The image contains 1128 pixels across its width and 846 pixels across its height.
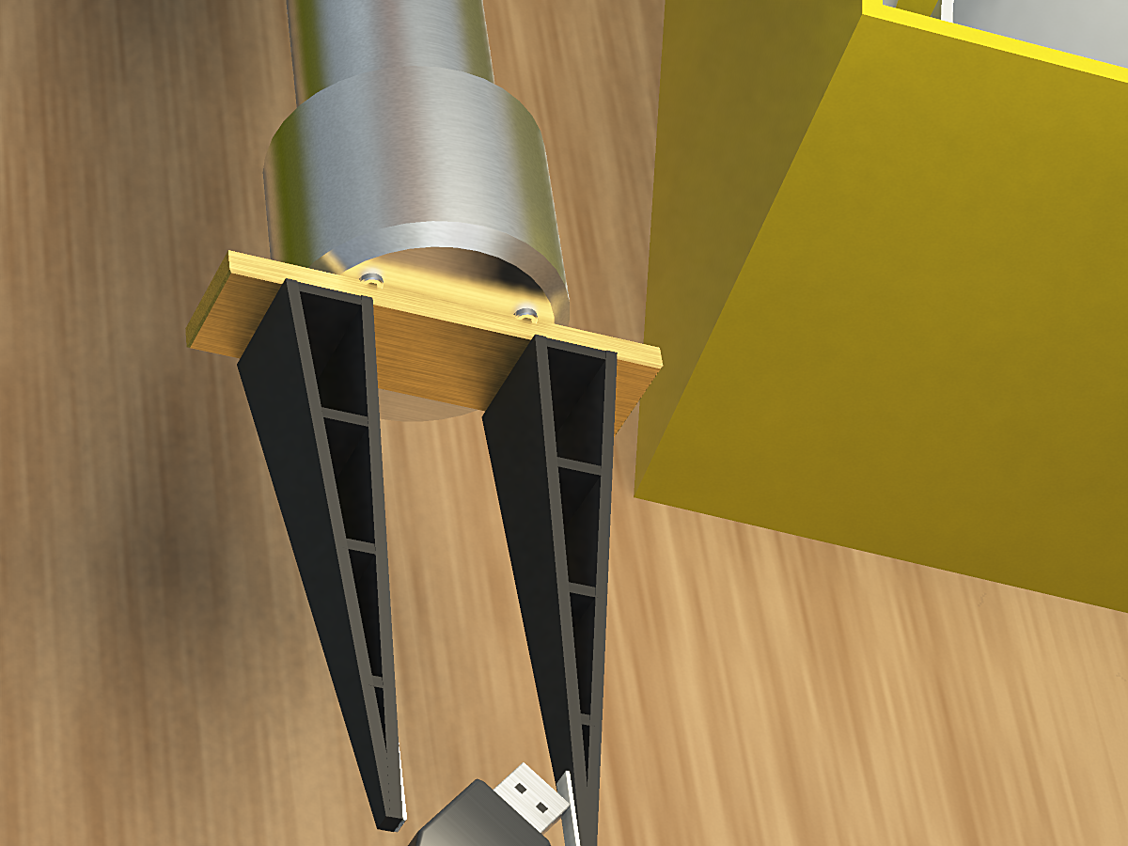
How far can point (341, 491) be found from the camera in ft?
2.400

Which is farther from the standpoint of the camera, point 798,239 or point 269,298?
point 798,239

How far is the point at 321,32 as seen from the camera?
0.800 meters

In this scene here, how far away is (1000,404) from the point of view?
35.42 inches

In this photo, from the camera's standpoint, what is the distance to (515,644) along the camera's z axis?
89.3 cm

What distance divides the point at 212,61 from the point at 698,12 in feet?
0.425

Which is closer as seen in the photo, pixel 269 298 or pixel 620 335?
pixel 269 298

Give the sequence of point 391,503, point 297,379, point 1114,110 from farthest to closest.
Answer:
point 391,503, point 1114,110, point 297,379

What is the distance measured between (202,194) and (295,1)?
0.150m

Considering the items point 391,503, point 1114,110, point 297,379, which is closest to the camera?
point 297,379

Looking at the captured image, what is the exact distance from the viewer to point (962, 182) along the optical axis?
845 mm

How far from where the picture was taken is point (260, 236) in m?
0.954

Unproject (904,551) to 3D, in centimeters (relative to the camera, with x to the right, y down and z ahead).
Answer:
(8.5, 3.2, 94.2)

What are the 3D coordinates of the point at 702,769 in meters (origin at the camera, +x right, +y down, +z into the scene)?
(0.033, 0.082, 0.885)

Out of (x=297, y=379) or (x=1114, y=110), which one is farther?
(x=1114, y=110)

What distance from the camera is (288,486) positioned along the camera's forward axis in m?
0.727

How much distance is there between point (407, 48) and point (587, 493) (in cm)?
10.8

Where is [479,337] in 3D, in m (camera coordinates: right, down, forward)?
(-0.017, -0.017, 0.757)

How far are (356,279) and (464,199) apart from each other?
2.7 cm

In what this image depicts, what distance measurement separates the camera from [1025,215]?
852mm

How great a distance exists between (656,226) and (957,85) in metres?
0.177

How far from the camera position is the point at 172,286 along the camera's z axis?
0.935 metres

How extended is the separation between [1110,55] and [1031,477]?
127mm
